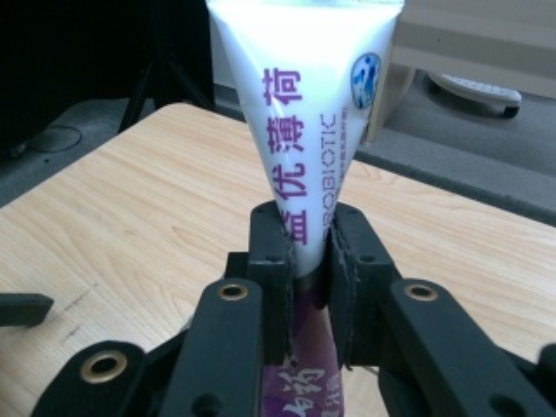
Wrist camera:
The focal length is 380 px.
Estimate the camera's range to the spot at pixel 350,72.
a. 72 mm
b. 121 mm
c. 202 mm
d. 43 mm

a

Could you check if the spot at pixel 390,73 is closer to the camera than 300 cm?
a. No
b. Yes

b

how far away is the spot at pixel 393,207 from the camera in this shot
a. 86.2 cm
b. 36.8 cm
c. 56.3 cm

b

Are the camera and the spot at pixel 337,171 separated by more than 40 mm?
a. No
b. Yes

b

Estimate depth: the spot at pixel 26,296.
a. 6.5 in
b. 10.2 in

b

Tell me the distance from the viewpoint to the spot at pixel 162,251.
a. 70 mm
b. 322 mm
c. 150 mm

b

